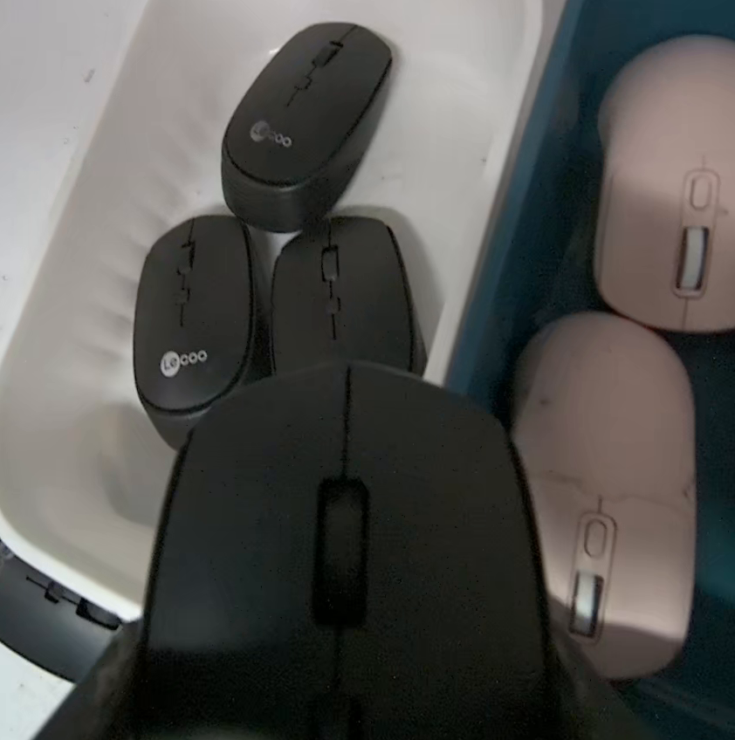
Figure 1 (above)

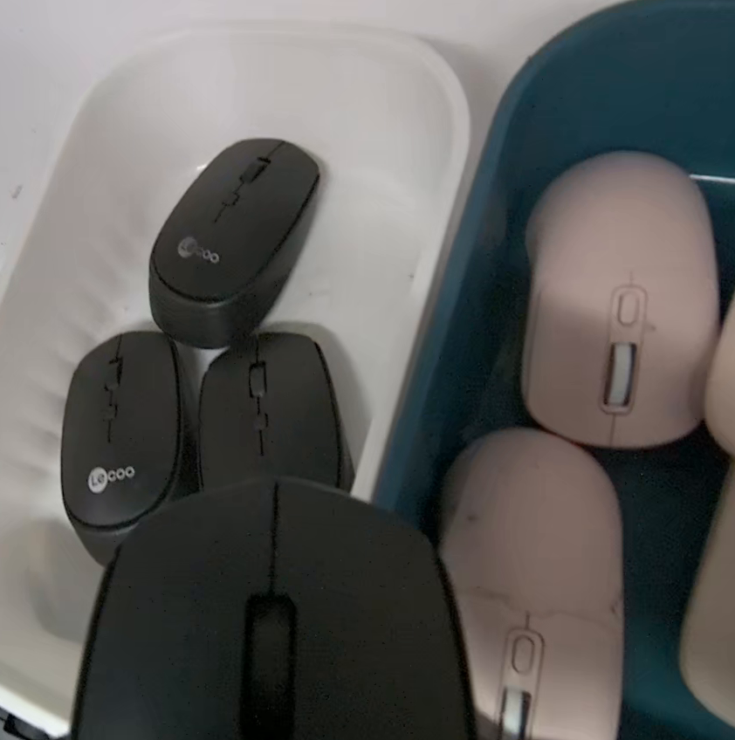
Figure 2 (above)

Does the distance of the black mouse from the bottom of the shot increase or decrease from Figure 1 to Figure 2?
decrease
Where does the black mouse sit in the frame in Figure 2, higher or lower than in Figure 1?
lower
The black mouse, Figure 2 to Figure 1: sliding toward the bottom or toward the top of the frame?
toward the top
